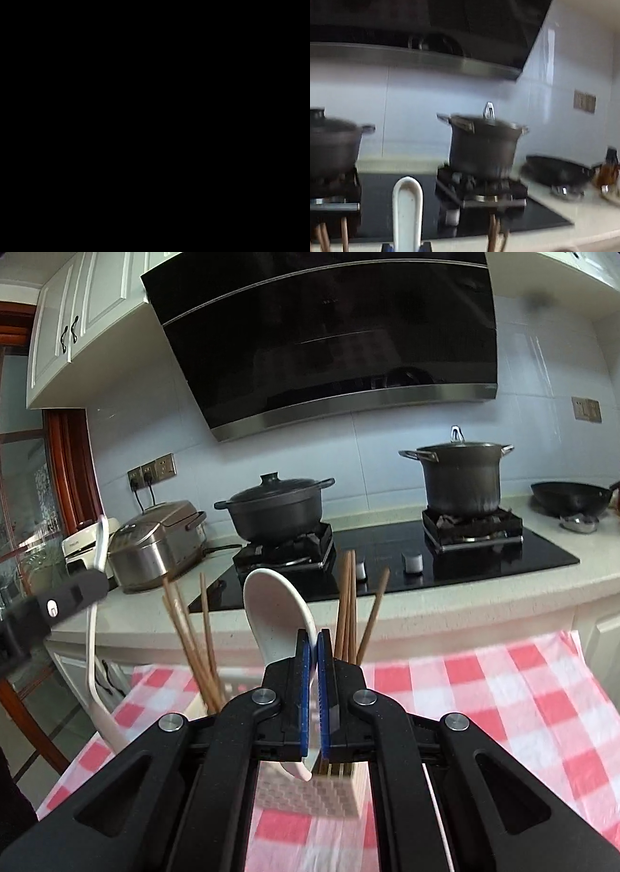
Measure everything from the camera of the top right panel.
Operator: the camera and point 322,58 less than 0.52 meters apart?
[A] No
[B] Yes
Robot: A
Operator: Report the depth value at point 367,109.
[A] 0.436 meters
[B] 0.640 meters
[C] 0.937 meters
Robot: C
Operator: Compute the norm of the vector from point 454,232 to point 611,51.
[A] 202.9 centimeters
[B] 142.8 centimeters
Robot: B
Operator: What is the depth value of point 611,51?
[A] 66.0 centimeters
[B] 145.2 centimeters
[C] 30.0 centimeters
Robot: B
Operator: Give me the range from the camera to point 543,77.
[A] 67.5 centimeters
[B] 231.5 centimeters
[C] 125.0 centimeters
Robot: C
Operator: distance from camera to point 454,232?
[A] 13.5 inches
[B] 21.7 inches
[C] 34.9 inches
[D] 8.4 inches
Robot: B
